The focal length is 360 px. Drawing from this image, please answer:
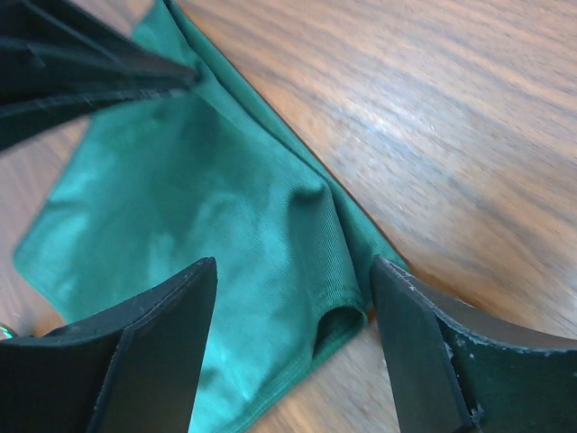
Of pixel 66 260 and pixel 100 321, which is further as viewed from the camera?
pixel 66 260

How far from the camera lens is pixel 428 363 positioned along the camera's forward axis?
8.6cm

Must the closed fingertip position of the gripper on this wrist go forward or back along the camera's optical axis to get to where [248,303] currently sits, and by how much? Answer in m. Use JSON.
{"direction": "forward", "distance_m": 0.048}

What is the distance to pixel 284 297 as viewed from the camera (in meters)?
0.183

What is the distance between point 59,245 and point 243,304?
204 millimetres

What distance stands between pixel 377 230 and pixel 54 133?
31.3 centimetres

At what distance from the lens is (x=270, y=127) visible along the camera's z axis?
0.191 meters

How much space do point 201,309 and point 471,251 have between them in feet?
0.352

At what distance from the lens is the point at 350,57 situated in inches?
6.68

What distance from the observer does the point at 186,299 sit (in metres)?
0.109

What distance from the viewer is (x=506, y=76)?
0.136 m

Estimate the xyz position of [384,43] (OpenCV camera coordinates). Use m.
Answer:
(0.041, -0.082, 0.161)

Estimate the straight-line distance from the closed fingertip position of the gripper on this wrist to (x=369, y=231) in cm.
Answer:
4.0

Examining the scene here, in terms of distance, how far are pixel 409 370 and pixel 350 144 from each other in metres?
0.105

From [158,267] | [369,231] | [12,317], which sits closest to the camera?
[369,231]

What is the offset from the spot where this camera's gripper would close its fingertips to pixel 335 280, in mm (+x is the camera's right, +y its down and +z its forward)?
(20, 8, 11)

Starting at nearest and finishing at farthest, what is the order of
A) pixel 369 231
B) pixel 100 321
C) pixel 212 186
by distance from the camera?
pixel 100 321, pixel 369 231, pixel 212 186

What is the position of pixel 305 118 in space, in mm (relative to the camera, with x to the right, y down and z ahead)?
(5, -53, 183)

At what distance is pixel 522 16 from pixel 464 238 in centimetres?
8.7

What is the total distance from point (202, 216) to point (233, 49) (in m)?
0.102

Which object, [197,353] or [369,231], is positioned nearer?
[197,353]

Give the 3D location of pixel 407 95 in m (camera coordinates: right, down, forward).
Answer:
(0.049, -0.056, 0.155)

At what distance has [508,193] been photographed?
0.443 ft

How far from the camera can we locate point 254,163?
19.6 cm

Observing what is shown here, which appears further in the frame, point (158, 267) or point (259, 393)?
point (158, 267)

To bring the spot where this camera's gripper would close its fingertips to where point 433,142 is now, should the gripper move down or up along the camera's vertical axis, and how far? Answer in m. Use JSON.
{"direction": "up", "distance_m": 0.052}

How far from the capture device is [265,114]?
19.3cm
